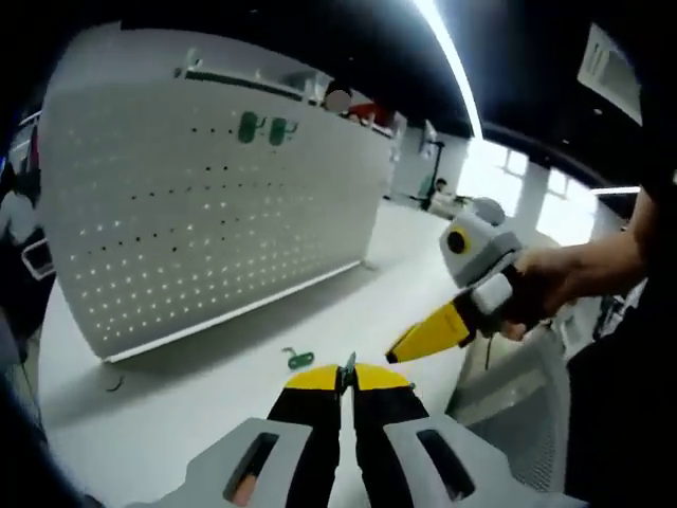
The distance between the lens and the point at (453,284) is 670 millimetres.
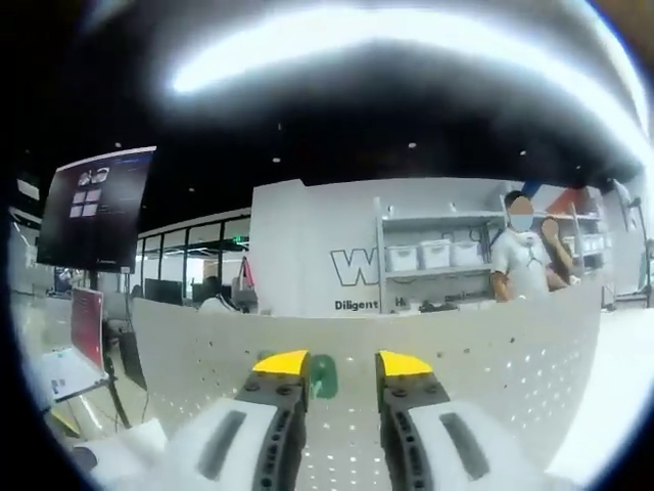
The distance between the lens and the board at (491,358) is 145 millimetres.
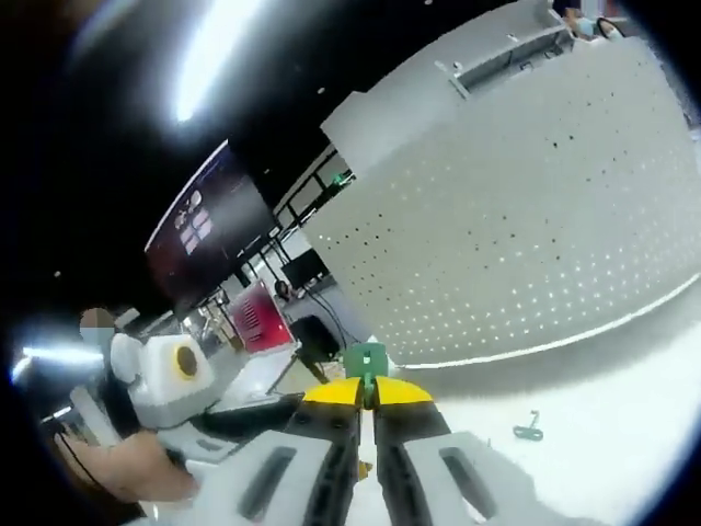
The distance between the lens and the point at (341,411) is 73 millimetres.
